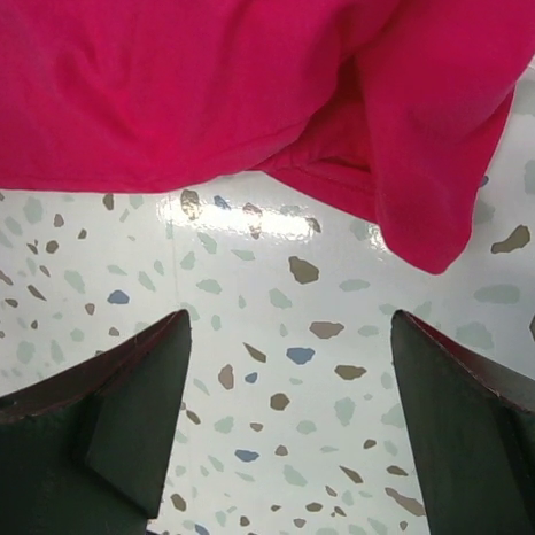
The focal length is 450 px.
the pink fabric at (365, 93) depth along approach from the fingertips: 0.096 metres
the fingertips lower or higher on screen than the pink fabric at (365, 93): lower
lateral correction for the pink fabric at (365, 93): right
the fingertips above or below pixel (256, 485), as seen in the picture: above
